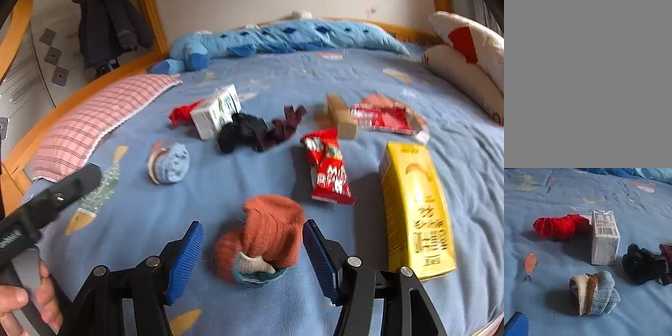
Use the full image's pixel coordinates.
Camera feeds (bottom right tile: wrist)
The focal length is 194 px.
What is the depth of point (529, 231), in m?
0.349
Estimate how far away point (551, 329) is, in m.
0.195
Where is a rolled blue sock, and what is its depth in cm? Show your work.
Position in the image: (597, 296)
Edge pixels: (590, 274), (599, 315)
Span in pixels = √((599 - 590)² + (315 - 274)²) = 42 px
Real span ≈ 4.7 cm
Depth = focal length × real span / span in pixels = 194 × 4.7 / 42 = 21.7 cm
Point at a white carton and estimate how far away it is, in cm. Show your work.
Position in the image: (605, 237)
Edge pixels: (591, 237), (620, 237)
Span in pixels = 620 - 591 = 29 px
Real span ≈ 4.2 cm
Depth = focal length × real span / span in pixels = 194 × 4.2 / 29 = 28.1 cm
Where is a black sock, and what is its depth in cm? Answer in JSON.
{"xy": [643, 263], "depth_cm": 28.4}
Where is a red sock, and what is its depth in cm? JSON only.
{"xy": [560, 226], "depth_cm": 31.8}
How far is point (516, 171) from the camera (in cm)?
75.5
